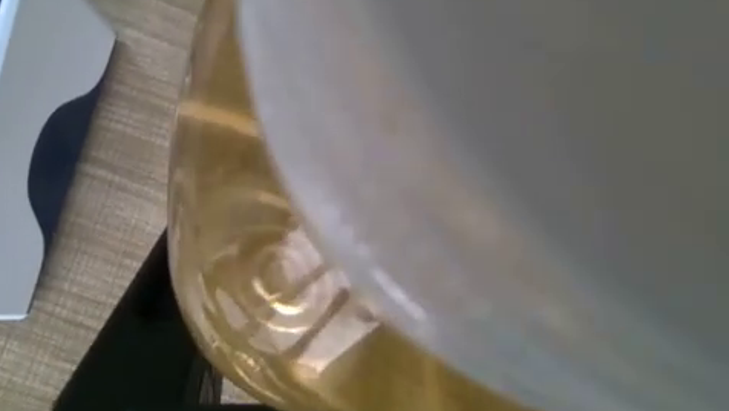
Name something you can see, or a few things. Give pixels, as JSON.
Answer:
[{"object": "bottle", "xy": [293, 298]}]

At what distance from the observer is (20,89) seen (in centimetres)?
12.9

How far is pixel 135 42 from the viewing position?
18.9cm

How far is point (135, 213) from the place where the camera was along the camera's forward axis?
7.12 inches

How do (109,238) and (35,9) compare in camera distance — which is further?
(109,238)

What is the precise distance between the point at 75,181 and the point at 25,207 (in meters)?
0.036

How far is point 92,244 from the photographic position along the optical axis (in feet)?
0.579

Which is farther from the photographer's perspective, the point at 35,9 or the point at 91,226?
the point at 91,226

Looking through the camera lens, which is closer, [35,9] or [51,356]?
[35,9]

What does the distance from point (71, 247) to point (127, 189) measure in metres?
0.029

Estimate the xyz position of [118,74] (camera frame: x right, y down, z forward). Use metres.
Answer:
(-0.096, -0.051, 0.186)

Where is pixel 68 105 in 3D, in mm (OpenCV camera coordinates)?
(-96, -33, 153)

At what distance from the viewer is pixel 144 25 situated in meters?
0.190

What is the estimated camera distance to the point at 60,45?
0.141m

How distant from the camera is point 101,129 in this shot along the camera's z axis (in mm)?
182

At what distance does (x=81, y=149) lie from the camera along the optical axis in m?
0.170

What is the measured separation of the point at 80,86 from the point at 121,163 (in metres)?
0.034
